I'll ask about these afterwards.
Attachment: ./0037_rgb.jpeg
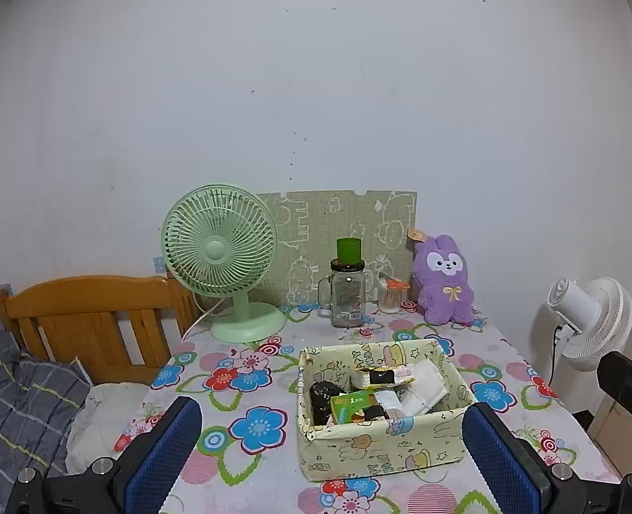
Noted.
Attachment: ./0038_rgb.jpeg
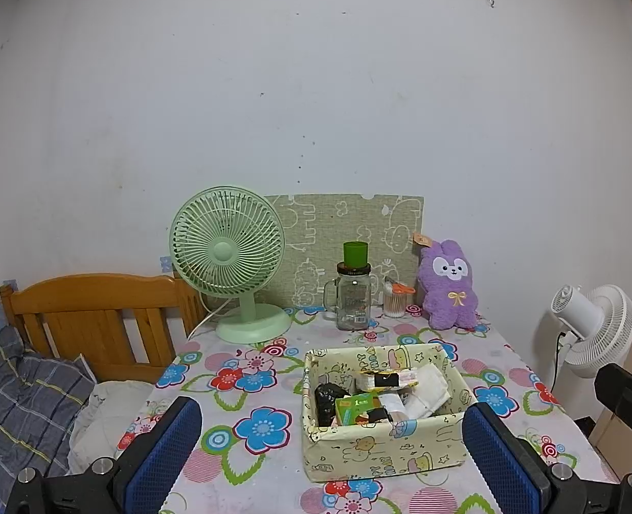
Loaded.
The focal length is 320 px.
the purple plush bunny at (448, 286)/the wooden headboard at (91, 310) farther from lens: The wooden headboard
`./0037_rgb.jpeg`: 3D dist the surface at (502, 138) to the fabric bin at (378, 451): 0.795 m
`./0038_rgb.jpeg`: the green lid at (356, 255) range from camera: 0.643 m
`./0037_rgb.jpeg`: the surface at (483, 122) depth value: 0.683 m
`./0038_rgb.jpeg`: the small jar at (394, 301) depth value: 0.717 m
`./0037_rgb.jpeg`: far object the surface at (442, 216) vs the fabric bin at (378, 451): The surface at (442, 216)
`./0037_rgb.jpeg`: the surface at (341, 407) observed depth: 0.330 m
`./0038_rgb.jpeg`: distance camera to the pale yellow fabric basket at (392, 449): 0.277 m
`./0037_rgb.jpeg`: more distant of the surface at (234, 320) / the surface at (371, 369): The surface at (234, 320)
